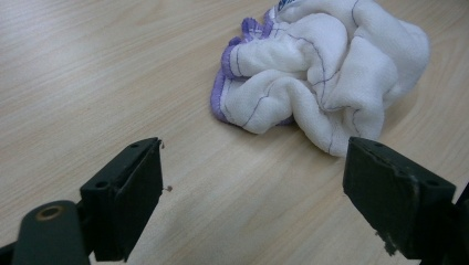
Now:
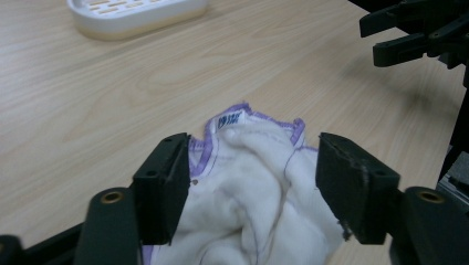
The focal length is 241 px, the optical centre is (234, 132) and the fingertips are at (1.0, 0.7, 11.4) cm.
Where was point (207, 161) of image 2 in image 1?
[269, 35]
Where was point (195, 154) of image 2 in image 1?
[256, 34]
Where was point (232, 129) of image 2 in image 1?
[292, 6]
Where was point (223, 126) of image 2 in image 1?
[284, 6]
